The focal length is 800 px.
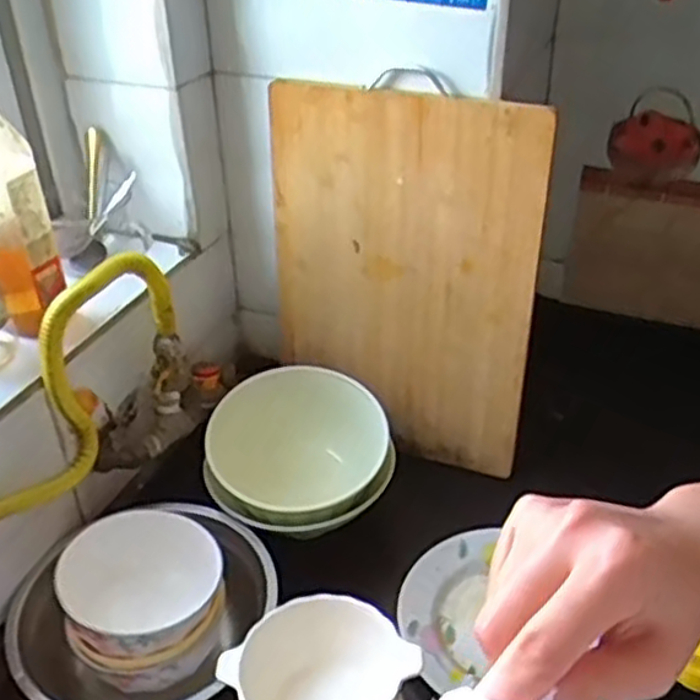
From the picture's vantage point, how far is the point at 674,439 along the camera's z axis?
1.109 m

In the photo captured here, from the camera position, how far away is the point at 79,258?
0.848m

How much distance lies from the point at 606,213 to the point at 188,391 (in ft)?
2.080

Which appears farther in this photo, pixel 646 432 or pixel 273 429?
pixel 646 432

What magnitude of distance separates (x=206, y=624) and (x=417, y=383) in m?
0.380

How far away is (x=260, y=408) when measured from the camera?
931mm

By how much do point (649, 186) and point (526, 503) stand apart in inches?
34.64

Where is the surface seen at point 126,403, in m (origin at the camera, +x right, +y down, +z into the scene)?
(-0.238, 0.058, 0.867)

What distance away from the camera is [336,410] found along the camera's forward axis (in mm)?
917

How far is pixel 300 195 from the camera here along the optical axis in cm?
89.4

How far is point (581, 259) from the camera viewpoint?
118.7 cm

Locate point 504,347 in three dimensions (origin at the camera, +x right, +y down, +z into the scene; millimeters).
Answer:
(172, -3, 887)

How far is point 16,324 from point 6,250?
7.7cm

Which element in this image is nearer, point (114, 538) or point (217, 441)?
point (114, 538)

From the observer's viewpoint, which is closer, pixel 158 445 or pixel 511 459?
pixel 158 445

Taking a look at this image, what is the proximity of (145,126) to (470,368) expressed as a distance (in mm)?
449

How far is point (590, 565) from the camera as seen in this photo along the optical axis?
0.865 feet

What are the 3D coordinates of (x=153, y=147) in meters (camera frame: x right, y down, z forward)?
(-0.216, -0.223, 0.888)

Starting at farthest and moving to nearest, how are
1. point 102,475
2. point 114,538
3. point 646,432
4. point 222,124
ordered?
1. point 646,432
2. point 222,124
3. point 102,475
4. point 114,538

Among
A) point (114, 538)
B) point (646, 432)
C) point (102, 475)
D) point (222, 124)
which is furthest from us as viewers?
point (646, 432)

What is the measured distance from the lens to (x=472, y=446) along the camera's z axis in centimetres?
97.1

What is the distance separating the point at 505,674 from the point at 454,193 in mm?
627

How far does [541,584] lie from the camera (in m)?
0.271
